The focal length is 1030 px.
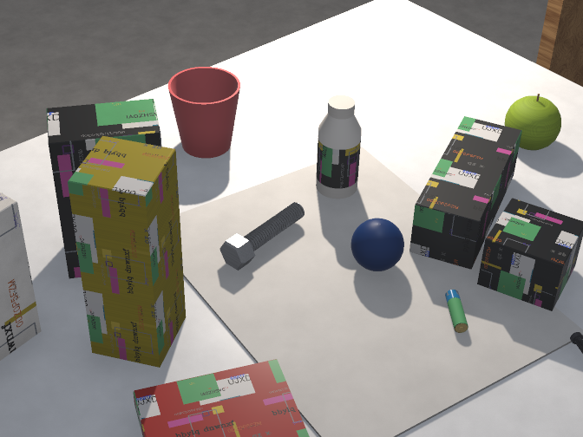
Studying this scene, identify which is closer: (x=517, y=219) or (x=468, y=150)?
(x=517, y=219)

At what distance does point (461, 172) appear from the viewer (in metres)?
1.13

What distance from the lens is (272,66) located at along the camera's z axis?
4.712 ft

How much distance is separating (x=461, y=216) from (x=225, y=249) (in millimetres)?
251

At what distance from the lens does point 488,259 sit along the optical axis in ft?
3.47

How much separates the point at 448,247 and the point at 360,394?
0.22 meters

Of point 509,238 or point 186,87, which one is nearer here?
point 509,238

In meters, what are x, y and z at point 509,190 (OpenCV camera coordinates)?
(0.262, -0.034, 1.222)

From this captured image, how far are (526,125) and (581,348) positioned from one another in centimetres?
34.6

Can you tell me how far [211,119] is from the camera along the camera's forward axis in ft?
3.98

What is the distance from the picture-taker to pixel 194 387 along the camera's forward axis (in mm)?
940

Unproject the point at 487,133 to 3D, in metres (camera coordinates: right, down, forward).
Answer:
(0.228, -0.100, 1.191)

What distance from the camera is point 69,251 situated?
1.06 meters

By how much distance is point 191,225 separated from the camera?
45.41 inches

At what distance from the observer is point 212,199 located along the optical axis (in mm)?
1195

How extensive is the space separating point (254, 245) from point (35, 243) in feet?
0.79
